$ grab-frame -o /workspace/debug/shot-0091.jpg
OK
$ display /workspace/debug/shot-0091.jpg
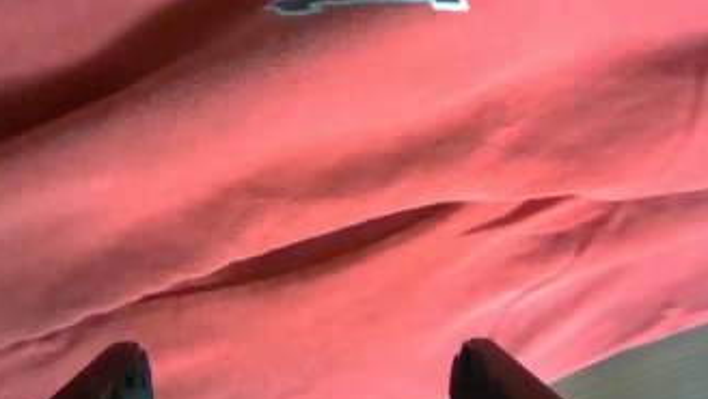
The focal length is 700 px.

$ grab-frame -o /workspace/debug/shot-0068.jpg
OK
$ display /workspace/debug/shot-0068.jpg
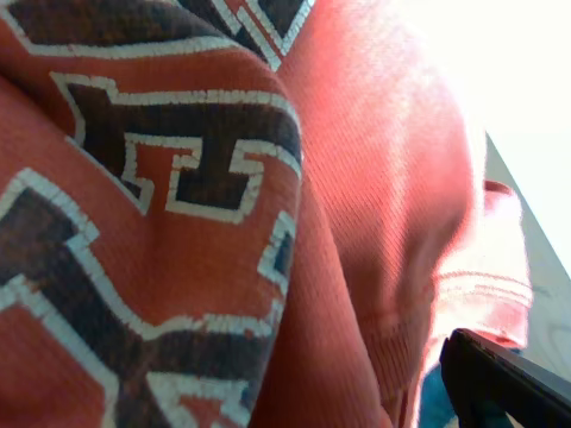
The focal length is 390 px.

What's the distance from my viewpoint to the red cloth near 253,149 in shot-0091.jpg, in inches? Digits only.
5.3

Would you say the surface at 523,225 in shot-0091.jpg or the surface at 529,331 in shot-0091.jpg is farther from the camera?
surface at 529,331 in shot-0091.jpg

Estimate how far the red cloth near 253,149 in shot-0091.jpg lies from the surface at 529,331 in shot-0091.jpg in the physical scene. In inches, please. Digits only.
6.5

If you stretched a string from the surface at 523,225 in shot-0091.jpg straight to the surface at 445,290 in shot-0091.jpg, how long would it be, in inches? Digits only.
1.3

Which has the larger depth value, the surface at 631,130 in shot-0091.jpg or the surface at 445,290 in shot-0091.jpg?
surface at 445,290 in shot-0091.jpg

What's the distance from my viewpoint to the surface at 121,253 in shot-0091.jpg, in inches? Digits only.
5.5

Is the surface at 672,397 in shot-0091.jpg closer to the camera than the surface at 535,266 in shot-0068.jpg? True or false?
true

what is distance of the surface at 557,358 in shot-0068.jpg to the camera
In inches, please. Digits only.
22.9

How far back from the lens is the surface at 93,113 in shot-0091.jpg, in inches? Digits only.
4.8

